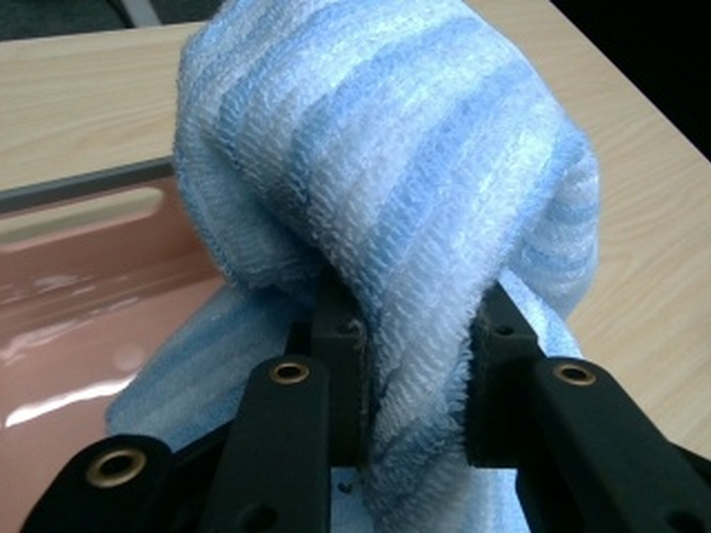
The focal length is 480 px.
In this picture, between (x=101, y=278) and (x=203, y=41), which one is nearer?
(x=203, y=41)

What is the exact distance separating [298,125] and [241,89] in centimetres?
1.5

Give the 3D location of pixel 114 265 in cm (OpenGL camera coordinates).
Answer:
(-14.2, 0.1, -28.4)

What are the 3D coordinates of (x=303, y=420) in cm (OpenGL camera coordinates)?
(-0.7, -2.0, -6.2)

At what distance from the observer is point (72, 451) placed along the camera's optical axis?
24.5cm

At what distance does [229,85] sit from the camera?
9.3 cm

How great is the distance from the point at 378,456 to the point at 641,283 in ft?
1.360

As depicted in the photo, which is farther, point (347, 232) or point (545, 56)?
point (545, 56)

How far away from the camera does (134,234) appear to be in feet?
0.892

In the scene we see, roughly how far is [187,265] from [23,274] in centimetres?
8.8

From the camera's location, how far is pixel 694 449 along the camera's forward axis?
1.124 feet

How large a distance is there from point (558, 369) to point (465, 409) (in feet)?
0.057

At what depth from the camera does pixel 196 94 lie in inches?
3.86

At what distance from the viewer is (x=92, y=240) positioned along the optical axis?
0.261m

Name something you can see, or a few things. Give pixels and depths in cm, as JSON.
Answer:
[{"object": "towel", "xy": [401, 189], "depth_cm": 8.4}]

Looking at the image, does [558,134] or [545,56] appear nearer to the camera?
[558,134]

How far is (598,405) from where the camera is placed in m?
0.065

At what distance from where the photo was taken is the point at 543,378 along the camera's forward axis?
71 mm
